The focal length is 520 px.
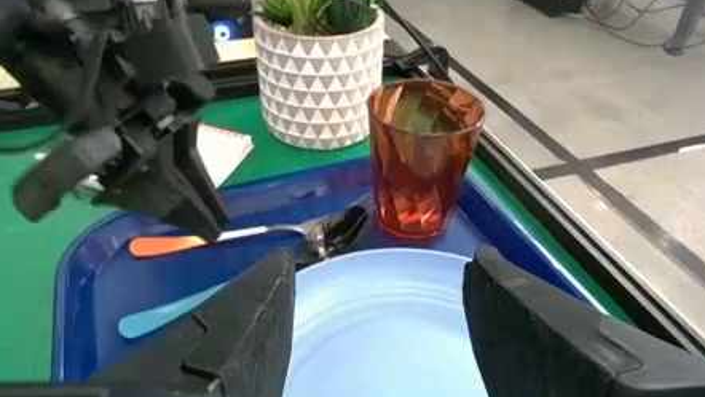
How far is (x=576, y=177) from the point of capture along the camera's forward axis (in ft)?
6.21

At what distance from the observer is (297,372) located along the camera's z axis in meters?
0.33

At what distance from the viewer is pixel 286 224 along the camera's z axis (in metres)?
0.45

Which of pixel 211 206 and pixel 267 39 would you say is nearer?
pixel 211 206

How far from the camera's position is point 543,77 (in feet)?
8.27

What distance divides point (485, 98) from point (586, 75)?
607mm

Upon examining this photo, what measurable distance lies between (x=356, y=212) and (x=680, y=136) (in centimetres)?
218.1

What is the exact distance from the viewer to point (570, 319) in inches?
2.90

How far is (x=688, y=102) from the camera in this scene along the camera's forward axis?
2.36 m

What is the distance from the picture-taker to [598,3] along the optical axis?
3.31 m

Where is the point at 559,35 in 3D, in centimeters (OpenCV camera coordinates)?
(117.8, -93.0, 293.4)

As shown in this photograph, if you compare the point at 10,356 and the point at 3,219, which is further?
the point at 3,219

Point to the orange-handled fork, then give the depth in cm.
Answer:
(173, 243), 42.9 cm

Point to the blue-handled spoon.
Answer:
(165, 311)

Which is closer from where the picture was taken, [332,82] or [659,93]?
[332,82]

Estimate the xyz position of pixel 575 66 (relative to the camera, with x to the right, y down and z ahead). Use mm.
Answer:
(1133, -676, 2626)

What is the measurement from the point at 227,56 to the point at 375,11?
26.0cm

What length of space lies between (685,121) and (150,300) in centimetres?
247.4

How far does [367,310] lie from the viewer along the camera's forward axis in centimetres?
36.8
